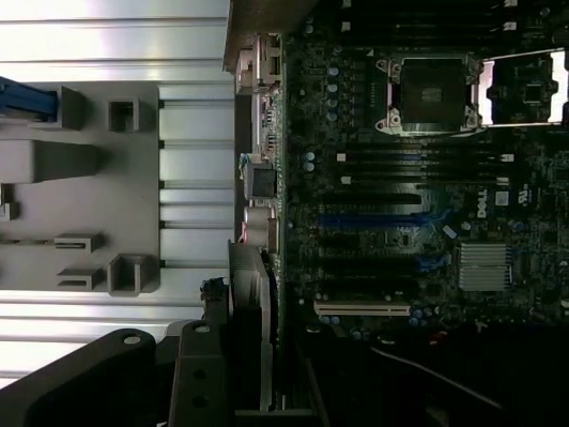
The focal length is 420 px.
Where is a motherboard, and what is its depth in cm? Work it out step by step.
Pixel: (417, 148)
Edge pixels: (410, 13), (425, 328)
Apparent size = √((425 − 410)² + (328 − 13)²) = 315 px
Real size ≈ 28.9 cm
Distance from the camera = focal length × real size ÷ apparent size = 420 × 28.9 ÷ 315 = 38.5 cm
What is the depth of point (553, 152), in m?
0.383
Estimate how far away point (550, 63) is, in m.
0.343
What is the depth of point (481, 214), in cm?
38.8
